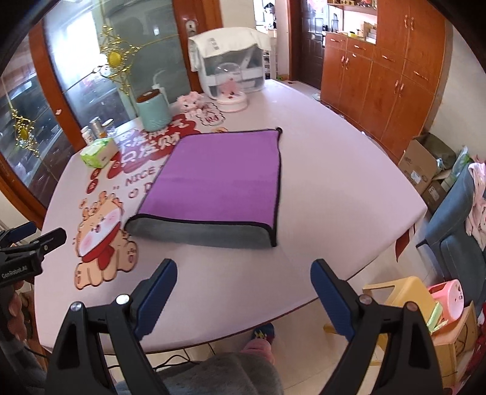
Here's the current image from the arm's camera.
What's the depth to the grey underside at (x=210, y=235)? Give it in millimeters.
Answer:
304 millimeters
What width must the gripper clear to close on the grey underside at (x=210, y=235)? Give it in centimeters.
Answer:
3.7 centimeters
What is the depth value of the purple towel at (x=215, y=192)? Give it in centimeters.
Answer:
36.6 centimeters
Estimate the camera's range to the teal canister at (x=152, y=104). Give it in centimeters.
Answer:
48.5 centimeters
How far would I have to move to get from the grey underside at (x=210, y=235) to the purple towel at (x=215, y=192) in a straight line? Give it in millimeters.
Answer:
98 millimeters
